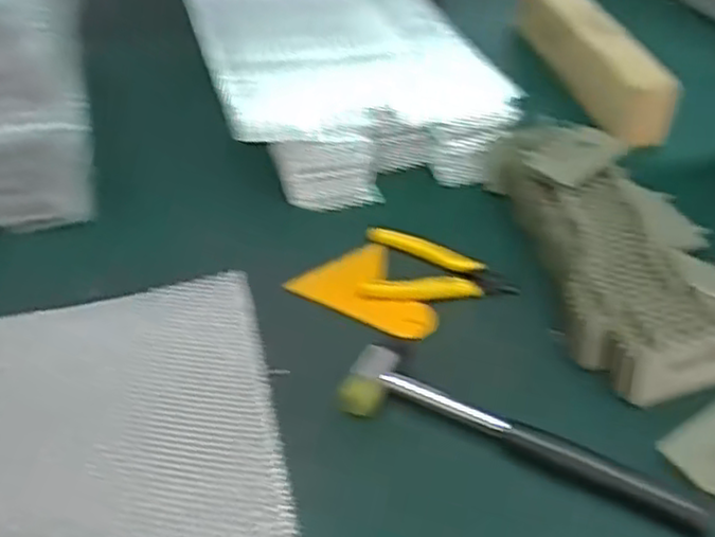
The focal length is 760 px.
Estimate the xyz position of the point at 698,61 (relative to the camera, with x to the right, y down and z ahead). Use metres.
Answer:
(0.434, -0.263, 0.954)

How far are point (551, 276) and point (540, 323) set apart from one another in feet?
0.123

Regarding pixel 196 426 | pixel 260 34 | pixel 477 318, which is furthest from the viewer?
pixel 260 34

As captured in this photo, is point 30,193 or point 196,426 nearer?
point 196,426

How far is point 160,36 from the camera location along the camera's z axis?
42.42 inches

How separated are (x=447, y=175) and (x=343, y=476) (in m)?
0.292

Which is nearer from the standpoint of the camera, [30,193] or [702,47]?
[30,193]

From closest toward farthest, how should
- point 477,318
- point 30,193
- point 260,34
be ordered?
point 477,318 → point 30,193 → point 260,34

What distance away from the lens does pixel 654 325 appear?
0.495 metres

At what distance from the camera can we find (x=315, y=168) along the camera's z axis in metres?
0.662

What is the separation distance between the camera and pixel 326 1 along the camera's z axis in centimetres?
83.3

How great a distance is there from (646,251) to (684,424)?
0.127 metres

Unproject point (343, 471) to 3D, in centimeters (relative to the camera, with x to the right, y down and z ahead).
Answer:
(-0.9, 14.0, 52.3)

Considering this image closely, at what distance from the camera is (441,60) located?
0.749m

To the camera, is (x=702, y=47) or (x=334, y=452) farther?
(x=702, y=47)

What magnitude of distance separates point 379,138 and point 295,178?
0.084 metres

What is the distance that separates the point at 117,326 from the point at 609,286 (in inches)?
13.93

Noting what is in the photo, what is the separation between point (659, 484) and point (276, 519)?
0.762 ft

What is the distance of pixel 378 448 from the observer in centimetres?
52.5

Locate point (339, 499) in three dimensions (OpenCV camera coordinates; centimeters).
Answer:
(-1.2, 15.9, 52.3)

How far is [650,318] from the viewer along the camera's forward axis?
499mm

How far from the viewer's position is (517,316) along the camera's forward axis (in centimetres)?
56.7

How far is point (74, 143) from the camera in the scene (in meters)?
0.633
